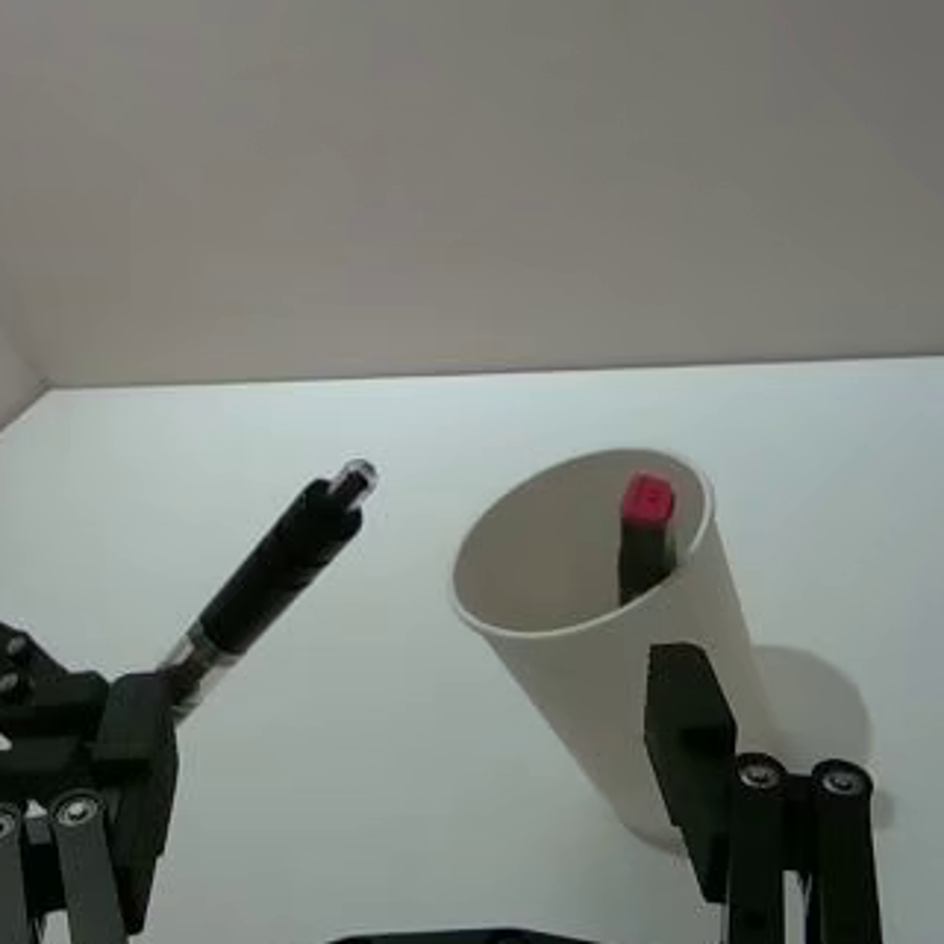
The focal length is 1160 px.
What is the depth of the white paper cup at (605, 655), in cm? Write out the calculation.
Actual span: about 7.4 cm
Endpoints: (540, 707), (724, 562)
Apparent span = sqrt((724 - 540)^2 + (707 - 562)^2) = 234 px
Distance from the camera = focal length * actual span / apparent span = 1160 * 7.4 / 234 = 36.7 cm
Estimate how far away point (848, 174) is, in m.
0.517
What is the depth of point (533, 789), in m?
0.441
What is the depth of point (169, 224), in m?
0.806
